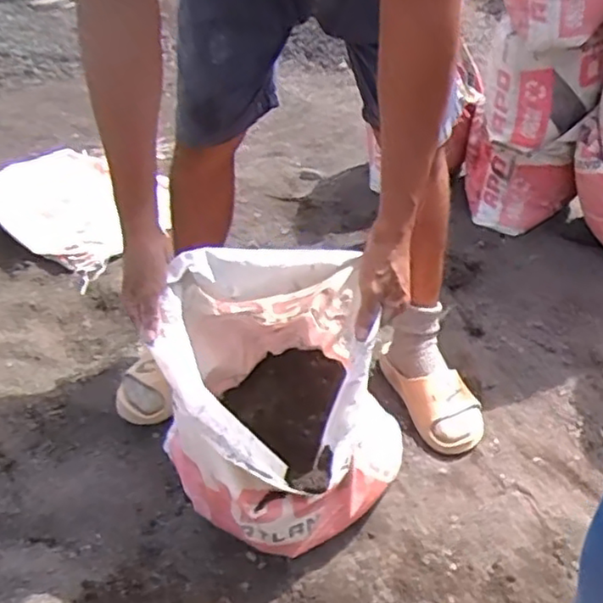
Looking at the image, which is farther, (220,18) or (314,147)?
(314,147)

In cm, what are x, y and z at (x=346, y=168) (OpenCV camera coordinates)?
(13.7, -40.6, 200.6)

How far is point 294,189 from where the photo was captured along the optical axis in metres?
1.91

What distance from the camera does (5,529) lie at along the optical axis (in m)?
0.94

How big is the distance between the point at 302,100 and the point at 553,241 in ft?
4.61

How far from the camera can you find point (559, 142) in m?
1.56

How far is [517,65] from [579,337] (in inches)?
25.11

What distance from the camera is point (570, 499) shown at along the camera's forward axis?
1.03 m

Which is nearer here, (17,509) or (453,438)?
(17,509)

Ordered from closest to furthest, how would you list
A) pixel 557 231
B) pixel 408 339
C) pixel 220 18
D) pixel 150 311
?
pixel 150 311, pixel 220 18, pixel 408 339, pixel 557 231

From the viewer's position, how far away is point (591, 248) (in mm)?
1594

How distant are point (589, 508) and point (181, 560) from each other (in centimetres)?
62.5

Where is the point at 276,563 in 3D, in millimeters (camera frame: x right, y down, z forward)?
(-35, 366, 916)

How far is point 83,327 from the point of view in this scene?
1.39 meters

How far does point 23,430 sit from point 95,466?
0.14 metres

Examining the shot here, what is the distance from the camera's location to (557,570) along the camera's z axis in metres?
0.92

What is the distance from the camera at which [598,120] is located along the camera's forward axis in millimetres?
1491

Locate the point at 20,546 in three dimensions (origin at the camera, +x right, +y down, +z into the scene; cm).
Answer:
(-39.4, 34.4, 92.4)

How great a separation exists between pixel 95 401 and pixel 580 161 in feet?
3.87

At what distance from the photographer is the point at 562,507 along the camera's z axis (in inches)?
40.05

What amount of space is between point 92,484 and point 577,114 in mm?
1299

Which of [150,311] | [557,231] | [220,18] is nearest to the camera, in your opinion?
[150,311]

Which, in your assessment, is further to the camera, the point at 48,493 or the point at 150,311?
the point at 48,493
